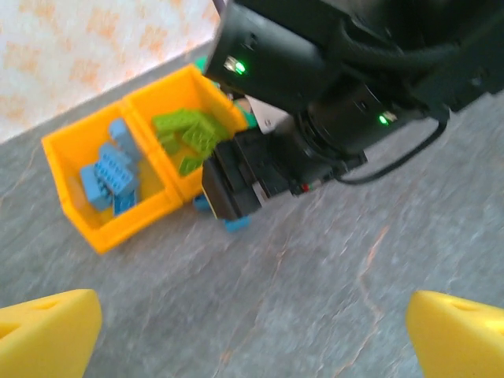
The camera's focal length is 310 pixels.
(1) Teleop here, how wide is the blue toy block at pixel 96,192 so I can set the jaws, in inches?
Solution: around 1.0 inches
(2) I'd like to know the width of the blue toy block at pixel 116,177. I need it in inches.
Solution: around 1.3 inches
